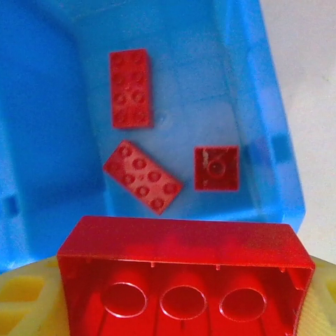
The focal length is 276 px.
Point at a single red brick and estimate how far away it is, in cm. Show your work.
Position in the image: (182, 269)
Edge pixels: (61, 276), (312, 276)
Apparent size = 312 − 61 = 251 px
Real size ≈ 6.6 cm
Distance = focal length × real size ÷ apparent size = 276 × 6.6 ÷ 251 = 7.3 cm
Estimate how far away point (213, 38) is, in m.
0.235
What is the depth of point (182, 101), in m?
0.241
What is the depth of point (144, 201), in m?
0.231
